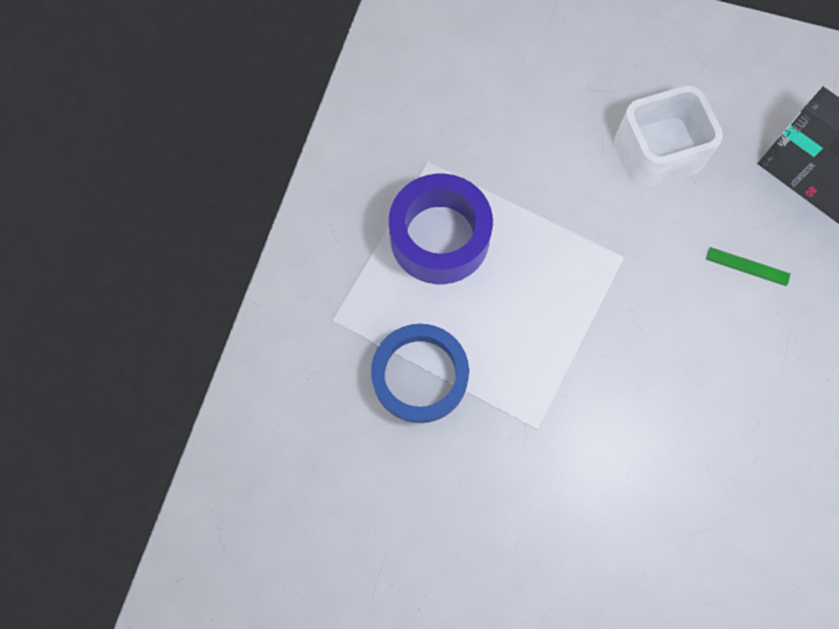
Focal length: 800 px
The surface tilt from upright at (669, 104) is 0 deg.
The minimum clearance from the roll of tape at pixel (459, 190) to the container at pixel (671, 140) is 0.18 m.
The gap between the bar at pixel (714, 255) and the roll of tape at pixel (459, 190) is 0.24 m.
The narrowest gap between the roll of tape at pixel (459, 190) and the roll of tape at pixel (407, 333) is 0.05 m.
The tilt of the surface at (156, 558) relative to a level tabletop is 0 deg.
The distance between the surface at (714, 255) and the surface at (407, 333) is 0.36 m.
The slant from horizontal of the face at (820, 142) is 90 deg.
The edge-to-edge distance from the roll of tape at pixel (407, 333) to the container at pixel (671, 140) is 0.29 m.
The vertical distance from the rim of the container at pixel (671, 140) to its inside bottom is 0.05 m.
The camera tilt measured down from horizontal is 73 deg.
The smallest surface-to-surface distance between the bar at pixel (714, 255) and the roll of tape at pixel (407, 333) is 0.30 m.
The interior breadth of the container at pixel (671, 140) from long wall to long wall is 0.07 m.
